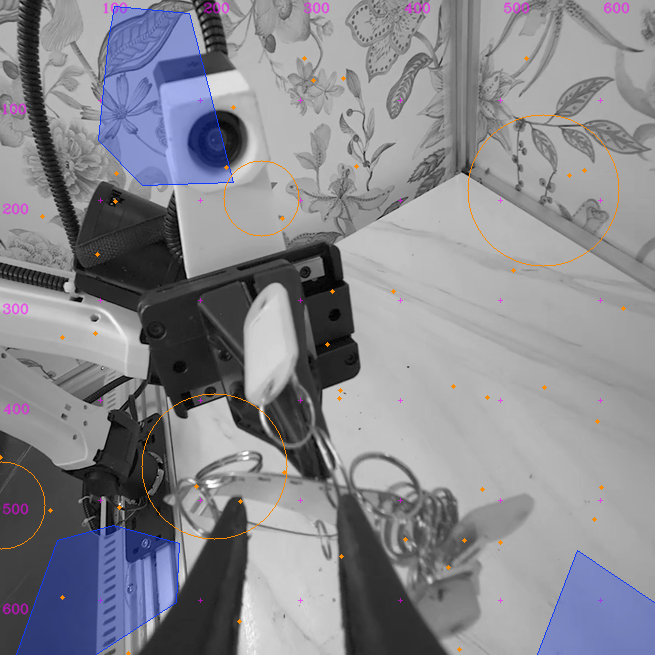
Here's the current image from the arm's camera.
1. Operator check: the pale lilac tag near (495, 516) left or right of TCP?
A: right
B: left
A: right
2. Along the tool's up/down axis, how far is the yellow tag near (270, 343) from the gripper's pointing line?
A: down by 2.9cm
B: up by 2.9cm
B: up by 2.9cm
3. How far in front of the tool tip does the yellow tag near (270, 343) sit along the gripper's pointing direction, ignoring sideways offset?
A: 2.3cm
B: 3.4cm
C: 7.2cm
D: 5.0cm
B: 3.4cm
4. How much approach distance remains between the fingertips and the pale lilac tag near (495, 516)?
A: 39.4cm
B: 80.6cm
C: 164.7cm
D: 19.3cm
D: 19.3cm
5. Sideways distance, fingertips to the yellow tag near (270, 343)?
Left by 0.4cm.
